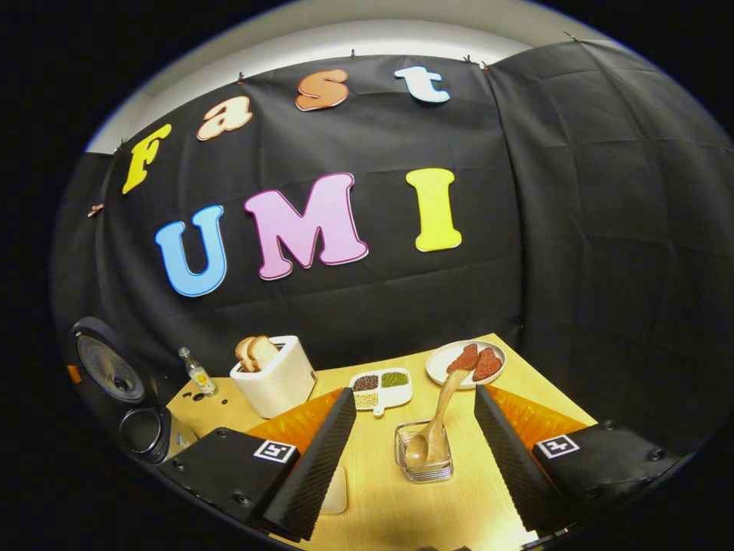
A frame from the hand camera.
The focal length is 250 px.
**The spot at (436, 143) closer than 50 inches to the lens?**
yes

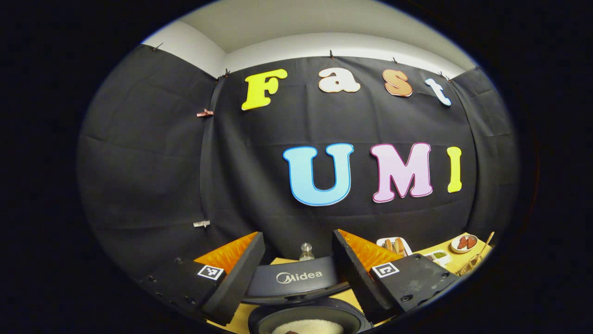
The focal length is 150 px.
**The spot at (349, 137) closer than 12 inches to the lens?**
no

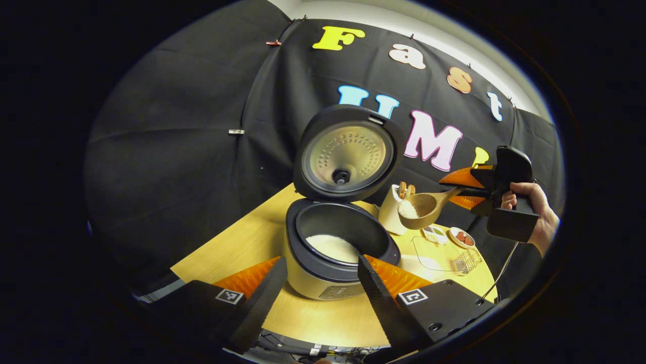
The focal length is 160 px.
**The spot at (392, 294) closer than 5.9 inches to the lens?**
yes

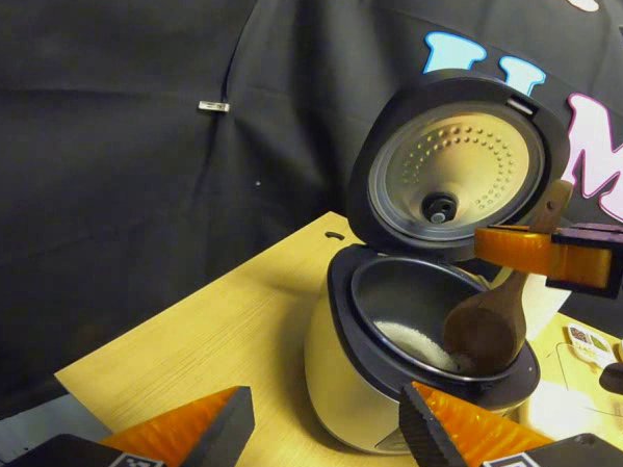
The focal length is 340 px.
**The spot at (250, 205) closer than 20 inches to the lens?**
no

